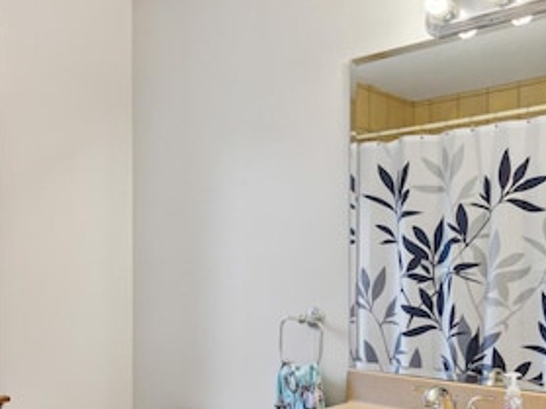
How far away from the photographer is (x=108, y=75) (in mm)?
2665

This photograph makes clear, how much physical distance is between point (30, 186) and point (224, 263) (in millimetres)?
774

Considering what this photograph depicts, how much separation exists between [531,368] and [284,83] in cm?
120

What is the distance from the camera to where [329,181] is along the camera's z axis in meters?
1.99

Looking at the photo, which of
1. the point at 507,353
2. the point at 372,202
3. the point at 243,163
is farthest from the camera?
the point at 243,163

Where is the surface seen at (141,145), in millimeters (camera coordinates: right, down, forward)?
(-539, -232, 2662)

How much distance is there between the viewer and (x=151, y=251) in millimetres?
2574

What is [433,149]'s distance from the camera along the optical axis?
181 cm

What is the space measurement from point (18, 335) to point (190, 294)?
24.9 inches

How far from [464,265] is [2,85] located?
172cm

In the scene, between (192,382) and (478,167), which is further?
(192,382)

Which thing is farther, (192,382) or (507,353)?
(192,382)

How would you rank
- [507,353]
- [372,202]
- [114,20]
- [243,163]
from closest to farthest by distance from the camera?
[507,353] → [372,202] → [243,163] → [114,20]

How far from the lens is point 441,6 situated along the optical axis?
172 cm

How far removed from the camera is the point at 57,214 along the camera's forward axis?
2448 mm

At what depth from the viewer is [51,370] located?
2361 millimetres

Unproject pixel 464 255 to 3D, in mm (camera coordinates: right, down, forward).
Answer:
(534, 144, 1702)

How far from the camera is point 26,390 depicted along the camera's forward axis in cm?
228

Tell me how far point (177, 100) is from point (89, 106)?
0.36 meters

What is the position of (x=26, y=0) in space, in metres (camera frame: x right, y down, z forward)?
(-0.90, -0.73, 2.44)

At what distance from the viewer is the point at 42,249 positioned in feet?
7.81

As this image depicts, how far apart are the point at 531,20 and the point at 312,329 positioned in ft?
3.57

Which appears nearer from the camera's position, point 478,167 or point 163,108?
point 478,167
